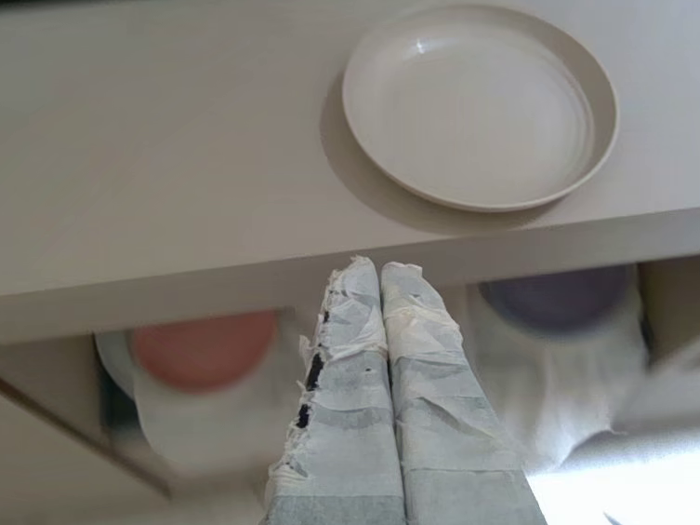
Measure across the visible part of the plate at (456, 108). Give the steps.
Actual size ≈ 20.2 cm
Edge pixels: (344, 108), (616, 108)
Apparent size = 616 - 344 = 272 px
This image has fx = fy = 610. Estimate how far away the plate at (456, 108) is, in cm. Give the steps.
Depth = focal length × actual size / apparent size = 610 × 20.2 / 272 = 45.3 cm
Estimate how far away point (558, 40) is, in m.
0.475
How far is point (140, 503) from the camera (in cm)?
121.0
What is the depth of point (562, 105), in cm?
47.2
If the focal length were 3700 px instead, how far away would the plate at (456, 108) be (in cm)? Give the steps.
Depth = focal length × actual size / apparent size = 3700 × 20.2 / 272 = 274.8 cm
